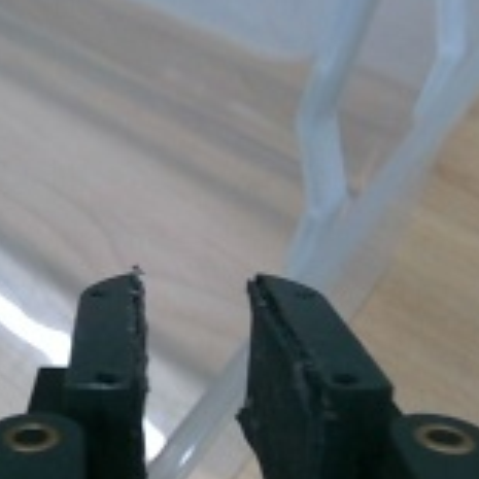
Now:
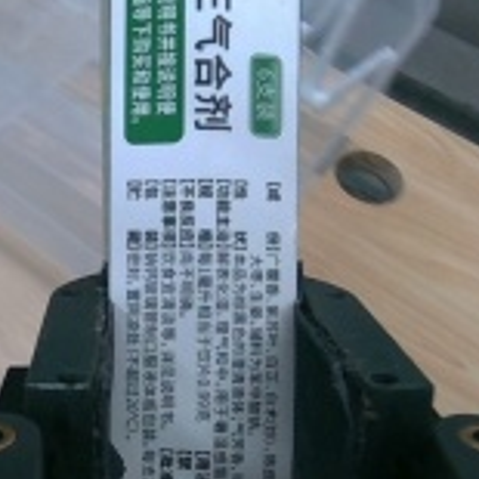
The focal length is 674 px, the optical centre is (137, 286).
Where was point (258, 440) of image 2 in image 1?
out of view
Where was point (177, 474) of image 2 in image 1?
out of view
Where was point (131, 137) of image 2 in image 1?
moved
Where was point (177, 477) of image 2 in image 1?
out of view
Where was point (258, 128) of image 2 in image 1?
moved
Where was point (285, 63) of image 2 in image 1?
out of view
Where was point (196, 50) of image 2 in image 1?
out of view
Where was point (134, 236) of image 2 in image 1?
moved
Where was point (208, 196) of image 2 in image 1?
out of view
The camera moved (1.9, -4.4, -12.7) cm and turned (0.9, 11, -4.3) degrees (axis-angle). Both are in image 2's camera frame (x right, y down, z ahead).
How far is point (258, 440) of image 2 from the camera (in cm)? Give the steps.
In image 1: out of view, so can't triangulate
Depth ≈ 9.6 cm
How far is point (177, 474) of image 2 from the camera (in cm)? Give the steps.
In image 1: out of view, so can't triangulate
Depth ≈ 9.6 cm
